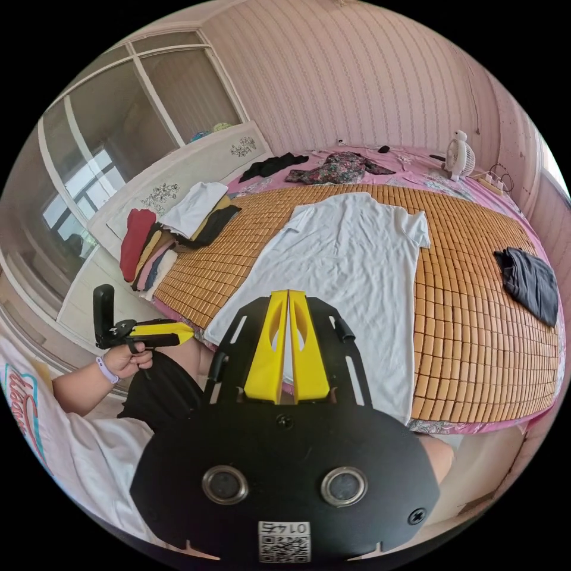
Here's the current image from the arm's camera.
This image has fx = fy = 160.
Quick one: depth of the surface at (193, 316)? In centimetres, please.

In this image, the depth of the surface at (193, 316) is roughly 50.0 centimetres.

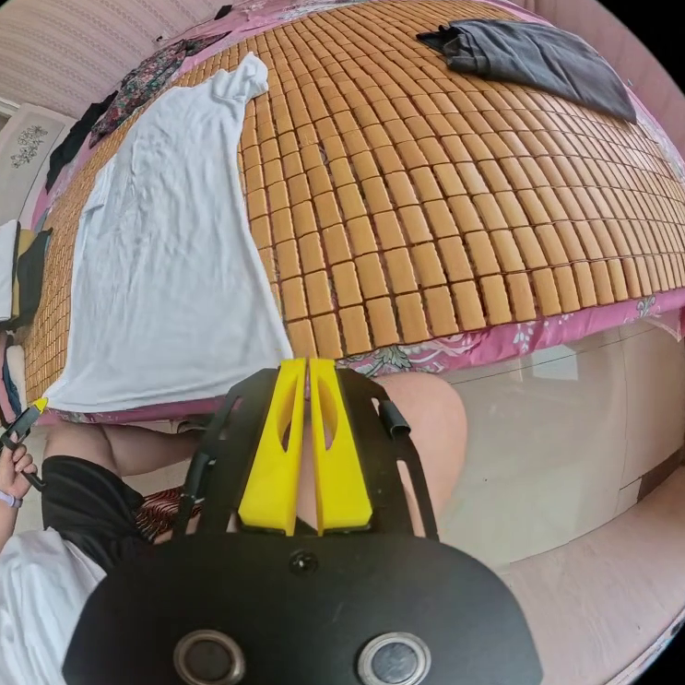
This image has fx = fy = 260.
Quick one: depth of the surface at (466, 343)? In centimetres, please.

In this image, the depth of the surface at (466, 343) is roughly 21.9 centimetres.

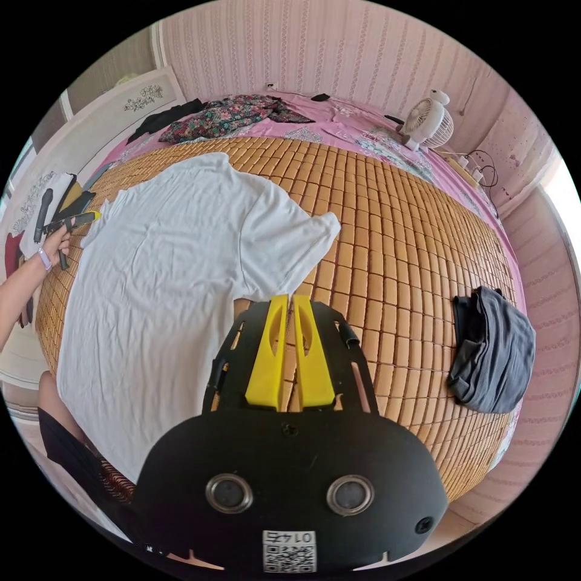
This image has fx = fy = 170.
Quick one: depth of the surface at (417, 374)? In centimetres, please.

In this image, the depth of the surface at (417, 374) is roughly 18.1 centimetres.

